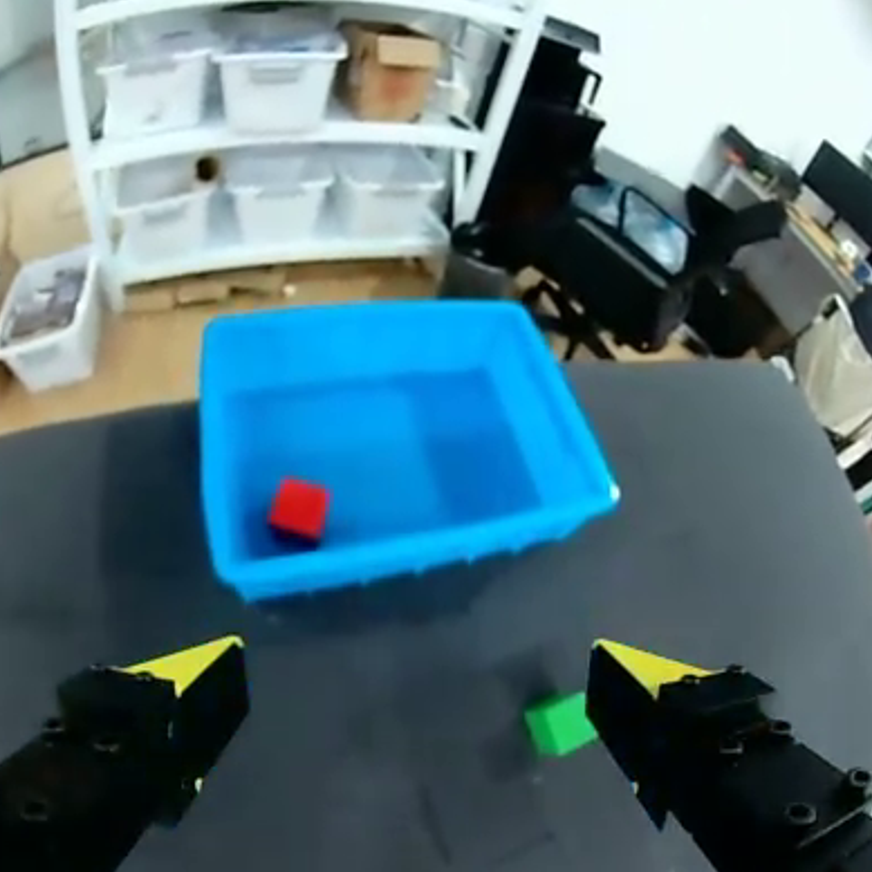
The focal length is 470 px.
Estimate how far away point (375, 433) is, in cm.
33.5
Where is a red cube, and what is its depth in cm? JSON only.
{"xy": [301, 507], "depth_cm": 26.5}
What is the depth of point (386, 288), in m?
1.478
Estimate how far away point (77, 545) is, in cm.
24.7
